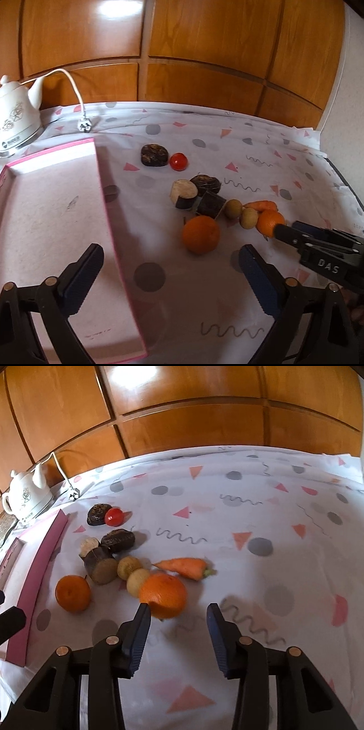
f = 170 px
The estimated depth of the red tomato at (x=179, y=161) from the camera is 26.4cm.
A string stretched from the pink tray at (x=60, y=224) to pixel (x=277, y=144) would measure 49.8cm.
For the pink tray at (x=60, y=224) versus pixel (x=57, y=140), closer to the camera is the pink tray at (x=60, y=224).
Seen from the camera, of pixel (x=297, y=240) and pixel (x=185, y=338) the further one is pixel (x=297, y=240).
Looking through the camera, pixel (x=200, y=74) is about 41.3cm away.
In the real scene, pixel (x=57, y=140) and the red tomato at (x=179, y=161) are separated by 24.0cm, point to point.
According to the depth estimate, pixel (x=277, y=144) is 41.1cm from the camera.
